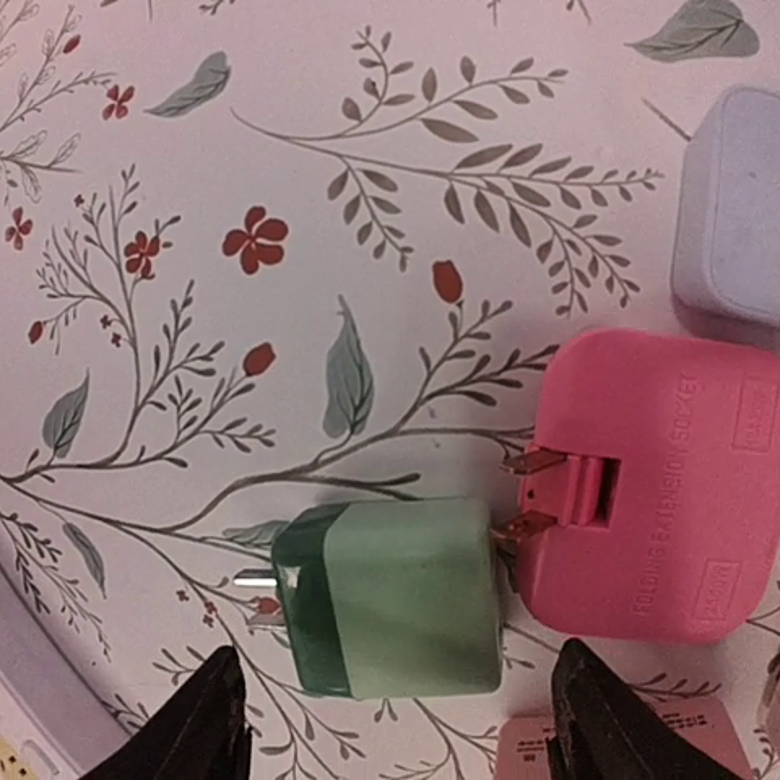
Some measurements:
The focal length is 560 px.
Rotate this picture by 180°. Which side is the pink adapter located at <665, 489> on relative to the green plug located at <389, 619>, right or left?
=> left
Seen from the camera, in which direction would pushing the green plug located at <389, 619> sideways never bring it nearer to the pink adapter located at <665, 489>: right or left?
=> left
